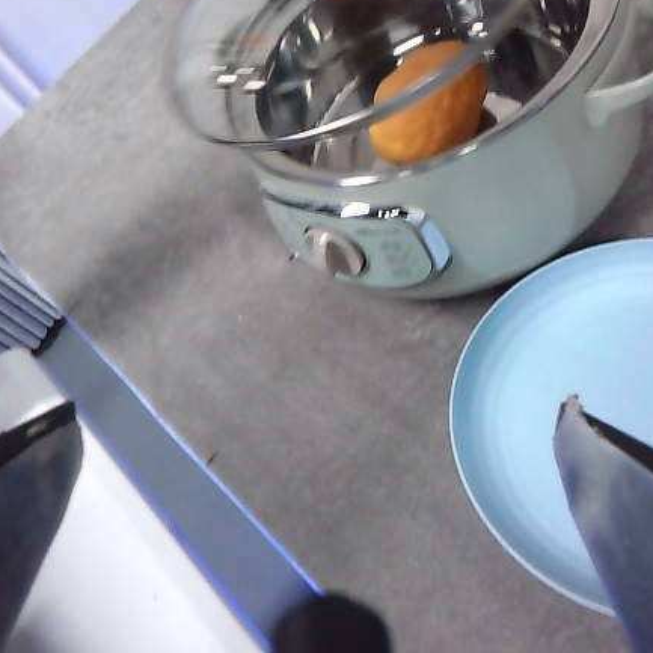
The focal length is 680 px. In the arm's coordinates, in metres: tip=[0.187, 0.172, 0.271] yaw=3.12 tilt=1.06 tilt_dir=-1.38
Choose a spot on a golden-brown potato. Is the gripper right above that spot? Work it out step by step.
Golden-brown potato: pixel (426, 101)
Going straight down, the gripper lands: below the picture
Gap right in the picture ≈ 0.013 m
Gap up in the picture ≈ 0.271 m
Picture right, in the arm's axes = (cos(yaw), sin(yaw)) = (cos(3.12), sin(3.12)) = (-1.000, 0.022)
Picture up, in the arm's axes = (-sin(yaw), cos(yaw)) = (-0.022, -1.000)
Move = gap right * picture right + gap up * picture up = 0.013 * (-1.000, 0.022) + 0.271 * (-0.022, -1.000) = (-0.019, -0.271) m
Goal = tip + move = (0.187, 0.172) + (-0.019, -0.271) = (0.168, -0.099) m
Distance to move = sqrt((-0.019)^2 + (-0.271)^2) = 0.272 m
Lined up (within 0.02 m)? 0.272 >= 0.02, so no
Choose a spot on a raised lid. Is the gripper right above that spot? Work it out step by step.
Raised lid: pixel (281, 18)
Going straight down, the gripper lands: below the picture
Gap right in the picture ≈ -0.074 m
Gap up in the picture ≈ 0.375 m
Picture right, in the arm's axes = (cos(yaw), sin(yaw)) = (cos(3.12), sin(3.12)) = (-1.000, 0.022)
Picture up, in the arm's axes = (-sin(yaw), cos(yaw)) = (-0.022, -1.000)
Move = gap right * picture right + gap up * picture up = -0.074 * (-1.000, 0.022) + 0.375 * (-0.022, -1.000) = (0.066, -0.377) m
Goal = tip + move = (0.187, 0.172) + (0.066, -0.377) = (0.253, -0.205) m
Distance to move = sqrt(0.066^2 + (-0.377)^2) = 0.383 m
Lined up (within 0.02 m)? 0.383 >= 0.02, so no
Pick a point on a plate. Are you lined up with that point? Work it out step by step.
Plate: pixel (647, 382)
Going straight down, the gripper lands: below the picture
Gap right in the picture ≈ 0.096 m
Gap up in the picture ≈ 0.123 m
Picture right, in the arm's axes = (cos(yaw), sin(yaw)) = (cos(3.12), sin(3.12)) = (-1.000, 0.022)
Picture up, in the arm's axes = (-sin(yaw), cos(yaw)) = (-0.022, -1.000)
Move = gap right * picture right + gap up * picture up = 0.096 * (-1.000, 0.022) + 0.123 * (-0.022, -1.000) = (-0.099, -0.121) m
Goal = tip + move = (0.187, 0.172) + (-0.099, -0.121) = (0.088, 0.051) m
Distance to move = sqrt((-0.099)^2 + (-0.121)^2) = 0.156 m
Lined up (within 0.02 m)? 0.156 >= 0.02, so no
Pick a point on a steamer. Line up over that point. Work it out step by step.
Steamer: pixel (489, 186)
Going straight down, the gripper lands: below the picture
Gap right in the picture ≈ 0.039 m
Gap up in the picture ≈ 0.194 m
Picture right, in the arm's axes = (cos(yaw), sin(yaw)) = (cos(3.12), sin(3.12)) = (-1.000, 0.022)
Picture up, in the arm's axes = (-sin(yaw), cos(yaw)) = (-0.022, -1.000)
Move = gap right * picture right + gap up * picture up = 0.039 * (-1.000, 0.022) + 0.194 * (-0.022, -1.000) = (-0.043, -0.193) m
Goal = tip + move = (0.187, 0.172) + (-0.043, -0.193) = (0.144, -0.021) m
Distance to move = sqrt((-0.043)^2 + (-0.193)^2) = 0.198 m
Lined up before the move (within 0.02 m)? 0.198 >= 0.02, so no
